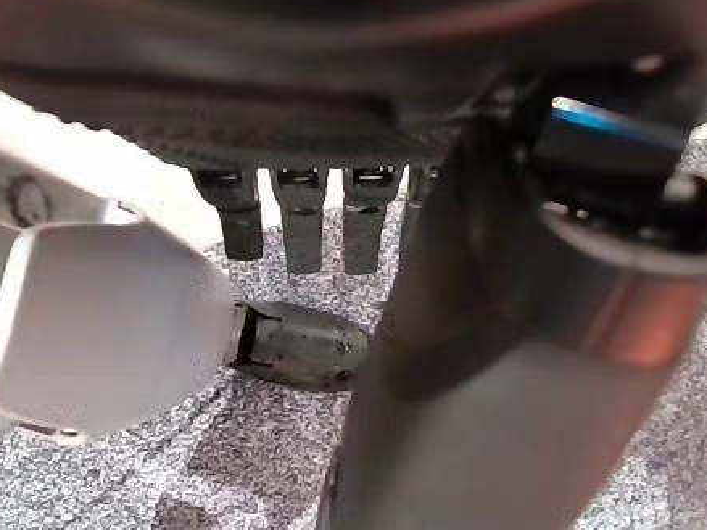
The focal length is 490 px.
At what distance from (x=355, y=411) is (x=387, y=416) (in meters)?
0.012

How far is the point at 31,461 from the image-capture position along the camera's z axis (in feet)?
1.269

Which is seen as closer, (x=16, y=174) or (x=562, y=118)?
(x=562, y=118)

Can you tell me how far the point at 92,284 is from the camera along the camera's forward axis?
0.429 feet

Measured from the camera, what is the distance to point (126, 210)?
6.34 inches

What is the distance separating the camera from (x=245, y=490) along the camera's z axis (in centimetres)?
40.5

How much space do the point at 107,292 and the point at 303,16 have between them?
0.114 meters

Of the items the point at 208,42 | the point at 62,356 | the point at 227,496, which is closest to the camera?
the point at 208,42

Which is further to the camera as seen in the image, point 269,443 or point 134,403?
point 269,443

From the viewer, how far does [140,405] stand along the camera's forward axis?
0.509ft

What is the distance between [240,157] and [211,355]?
0.449ft

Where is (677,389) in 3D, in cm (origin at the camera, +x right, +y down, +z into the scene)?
(28.9, 11.2, 44.9)

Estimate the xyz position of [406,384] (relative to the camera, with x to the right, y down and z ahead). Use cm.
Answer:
(0.7, 1.5, 6.2)

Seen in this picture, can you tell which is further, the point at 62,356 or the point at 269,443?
the point at 269,443

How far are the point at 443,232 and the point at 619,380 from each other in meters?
0.025

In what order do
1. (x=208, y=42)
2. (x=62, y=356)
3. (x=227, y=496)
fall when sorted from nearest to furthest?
(x=208, y=42) < (x=62, y=356) < (x=227, y=496)

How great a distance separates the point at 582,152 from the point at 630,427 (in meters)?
0.031

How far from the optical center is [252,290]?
0.425m

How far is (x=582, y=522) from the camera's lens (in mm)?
426

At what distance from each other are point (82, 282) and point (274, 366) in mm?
282

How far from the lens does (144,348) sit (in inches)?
6.04

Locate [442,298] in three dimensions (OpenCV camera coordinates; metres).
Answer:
(0.011, 0.004, 0.060)

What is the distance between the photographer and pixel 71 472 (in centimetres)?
39.0
